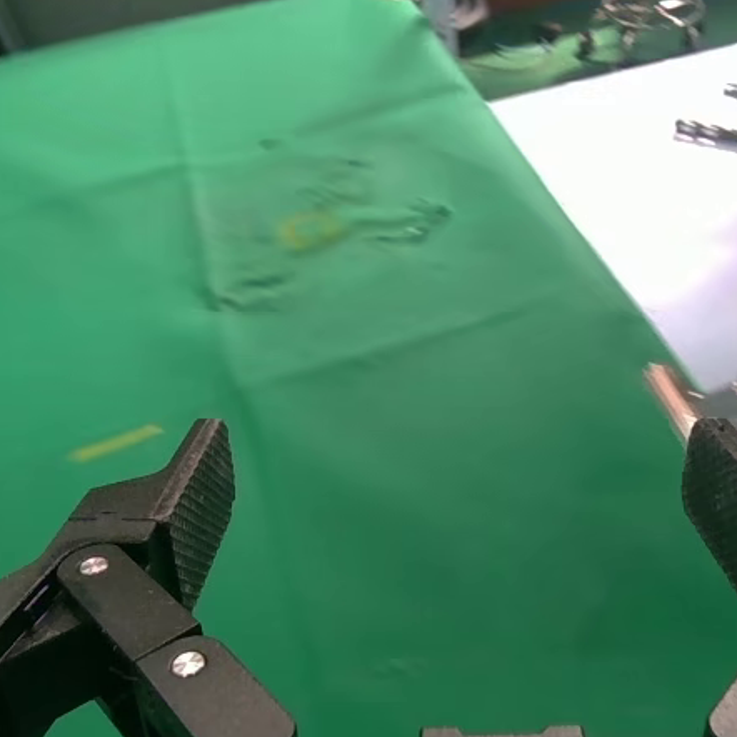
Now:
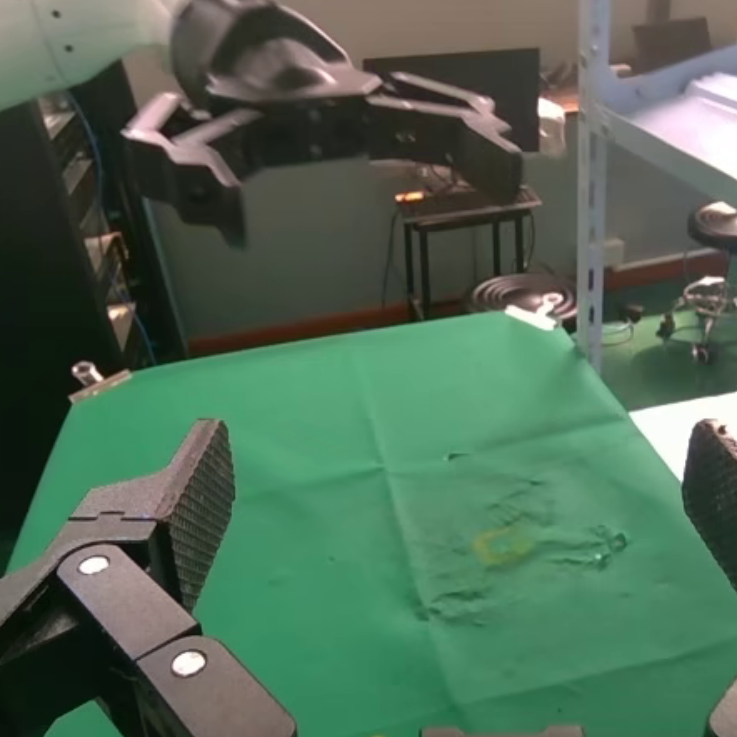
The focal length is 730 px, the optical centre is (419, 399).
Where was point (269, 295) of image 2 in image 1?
hidden
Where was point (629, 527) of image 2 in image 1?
[453, 199]
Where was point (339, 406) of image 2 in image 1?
[143, 102]
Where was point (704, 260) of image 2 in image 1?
out of view
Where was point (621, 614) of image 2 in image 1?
[430, 285]
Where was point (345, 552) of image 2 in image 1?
[135, 252]
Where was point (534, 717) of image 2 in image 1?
[322, 392]
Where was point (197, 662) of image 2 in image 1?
on the gripper
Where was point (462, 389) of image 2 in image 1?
[286, 72]
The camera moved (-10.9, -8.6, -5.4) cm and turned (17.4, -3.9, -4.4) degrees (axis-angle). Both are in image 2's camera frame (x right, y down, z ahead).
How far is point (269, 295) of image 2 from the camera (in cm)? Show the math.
Same point in image 1: hidden, so can't triangulate
Depth ≈ 247.5 cm
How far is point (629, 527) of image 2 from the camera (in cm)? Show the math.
Same point in image 1: (453, 199)
Lens distortion: small
Corrected for the turn = (453, 199) rotated by (-17.4, 3.9, 4.4) degrees = (508, 430)
Parallax in x = 508 - 629 = -121 px
Pixels from centre = 508 - 419 = 89 px
Depth = (focal length · move right - pixels from centre · move ahead) / parallax = (730 · (-10.9) - 89 · (-5.4)) / (-121) = (-7957 - (-480.6)) / (-121) = -7476.4 / (-121) = 61.8 cm
